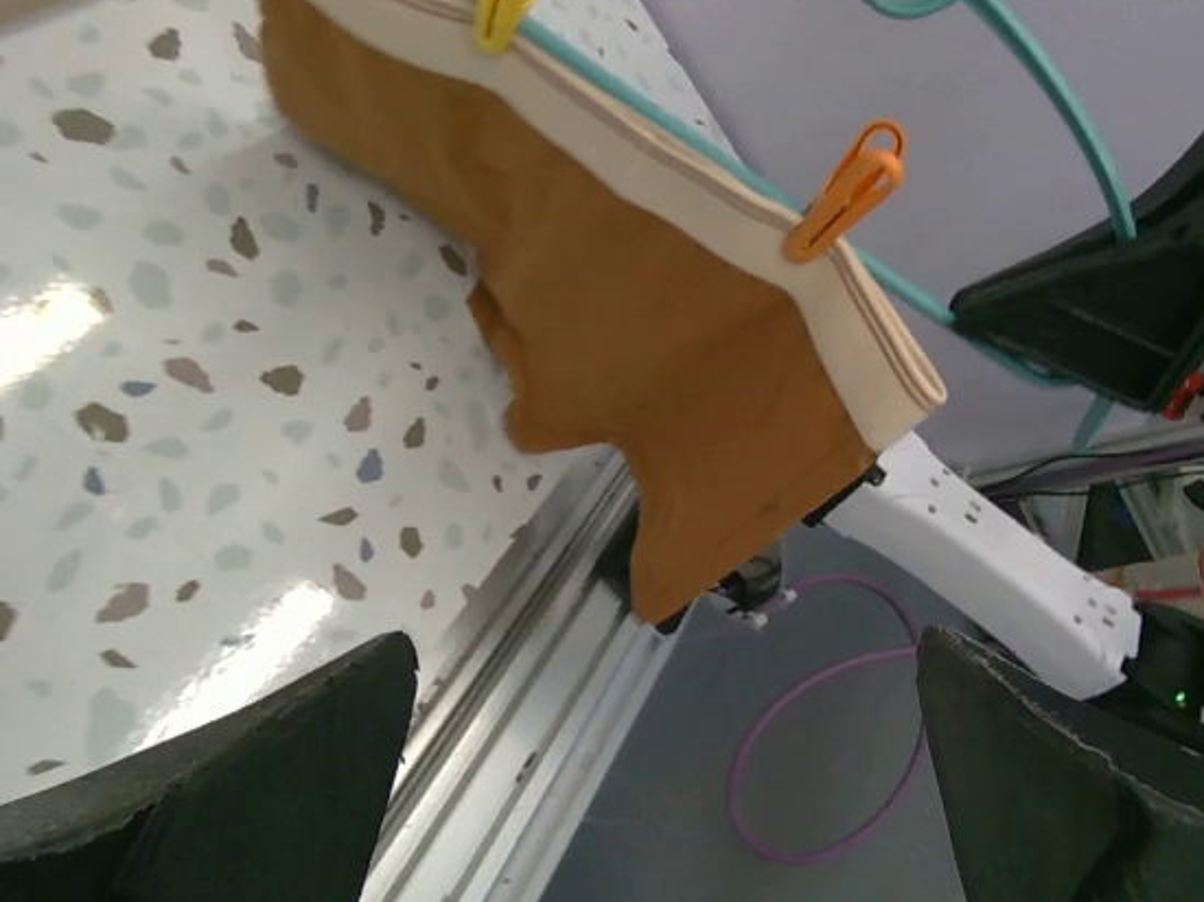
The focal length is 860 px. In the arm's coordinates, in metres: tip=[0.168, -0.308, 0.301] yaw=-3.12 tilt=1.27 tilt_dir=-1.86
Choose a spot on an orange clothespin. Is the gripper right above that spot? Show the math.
Orange clothespin: at (867, 174)
Going straight down, the gripper lands at: (170, 708)
Offset right in the picture ≈ 0.107 m
Offset up in the picture ≈ 0.168 m
Picture right, in the arm's axes = (cos(yaw), sin(yaw)) = (cos(-3.12), sin(-3.12)) = (-1.000, -0.022)
Picture up, in the arm's axes = (-sin(yaw), cos(yaw)) = (0.022, -1.000)
Move = offset right · picture right + offset up · picture up = 0.107 · (-1.000, -0.022) + 0.168 · (0.022, -1.000) = (-0.103, -0.170) m
Goal = tip + move = (0.168, -0.308) + (-0.103, -0.170) = (0.065, -0.478) m
Length of the move = √((-0.103)² + (-0.170)²) = 0.199 m
Lined up (within 0.02 m)? 0.199 ≥ 0.02, so no
